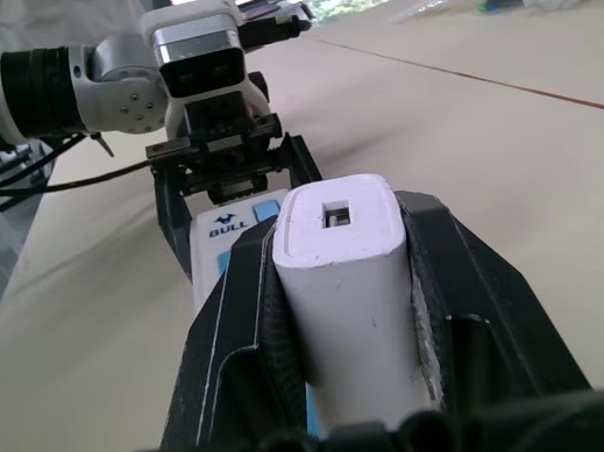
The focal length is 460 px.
The white charger seen at [339, 277] lies at a distance from the spot at pixel [40, 122] of about 298 mm.
Relative to the spot at pixel [261, 257], the spot at pixel [471, 76] is further back by 332 mm.
Of the white charger seen at [339, 277] and the spot at pixel [587, 13], the one farther from the camera is the spot at pixel [587, 13].
distance from the spot at pixel [101, 264] to the spot at pixel [261, 257] is roughly 278 mm
